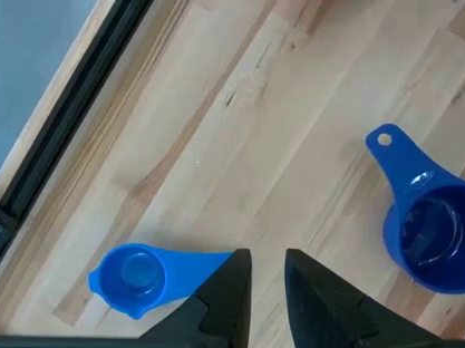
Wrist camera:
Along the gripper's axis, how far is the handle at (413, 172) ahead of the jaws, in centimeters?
17.0 centimeters or so.

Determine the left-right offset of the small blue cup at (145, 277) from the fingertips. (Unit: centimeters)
9.7 centimeters left, roughly.

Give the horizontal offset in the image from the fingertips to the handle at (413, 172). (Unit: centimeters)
For the handle at (413, 172): 12.2 centimeters right.

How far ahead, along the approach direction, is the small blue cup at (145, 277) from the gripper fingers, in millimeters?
About 195 millimeters.

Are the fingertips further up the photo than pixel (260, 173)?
No.

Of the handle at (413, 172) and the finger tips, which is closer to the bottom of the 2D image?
The finger tips are closer to the bottom edge than the handle at (413, 172).

